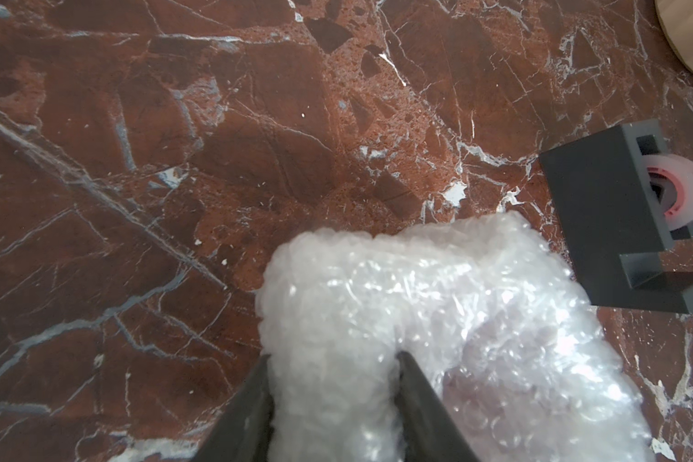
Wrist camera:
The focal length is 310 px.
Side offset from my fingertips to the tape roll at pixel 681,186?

right 21.6 centimetres

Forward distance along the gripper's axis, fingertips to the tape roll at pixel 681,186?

11.0 centimetres

